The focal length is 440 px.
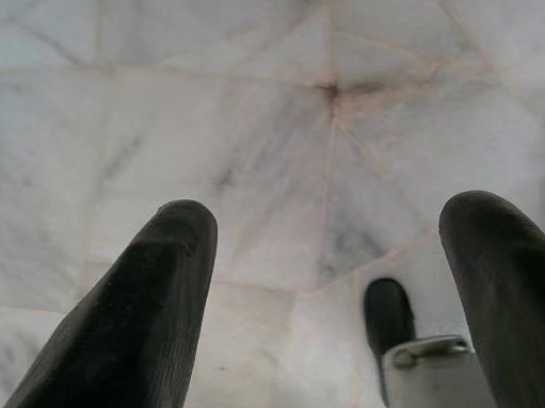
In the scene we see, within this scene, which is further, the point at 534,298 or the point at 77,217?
the point at 77,217

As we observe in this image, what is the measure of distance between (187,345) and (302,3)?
2.272 ft

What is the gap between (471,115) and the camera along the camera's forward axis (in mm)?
625

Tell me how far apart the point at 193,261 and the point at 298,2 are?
683 millimetres

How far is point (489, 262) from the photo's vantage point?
0.08 metres

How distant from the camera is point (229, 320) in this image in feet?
2.17

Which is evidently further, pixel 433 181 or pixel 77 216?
pixel 77 216

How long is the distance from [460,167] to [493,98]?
117 mm

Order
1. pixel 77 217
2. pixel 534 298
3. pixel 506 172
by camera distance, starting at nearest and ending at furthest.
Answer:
pixel 534 298, pixel 506 172, pixel 77 217

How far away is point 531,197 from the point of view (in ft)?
1.99

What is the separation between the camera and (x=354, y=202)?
64.1 cm

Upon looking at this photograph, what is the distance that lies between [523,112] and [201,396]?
64.4 cm

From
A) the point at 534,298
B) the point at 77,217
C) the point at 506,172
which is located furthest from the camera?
the point at 77,217

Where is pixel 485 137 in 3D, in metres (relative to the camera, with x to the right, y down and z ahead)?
(0.316, -0.098, 0.620)

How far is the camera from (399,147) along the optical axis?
63.7 centimetres

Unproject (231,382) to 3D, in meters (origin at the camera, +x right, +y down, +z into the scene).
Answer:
(-0.060, 0.269, 0.655)

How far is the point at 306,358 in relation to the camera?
2.103 ft

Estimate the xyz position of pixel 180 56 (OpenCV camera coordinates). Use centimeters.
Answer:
(-14.6, -23.6, 70.3)

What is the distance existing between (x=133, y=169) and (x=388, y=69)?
0.43m

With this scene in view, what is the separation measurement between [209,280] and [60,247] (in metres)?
0.70

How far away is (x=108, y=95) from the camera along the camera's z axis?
0.72 metres

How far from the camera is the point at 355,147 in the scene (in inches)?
25.46

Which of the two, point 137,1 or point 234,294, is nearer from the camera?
point 234,294
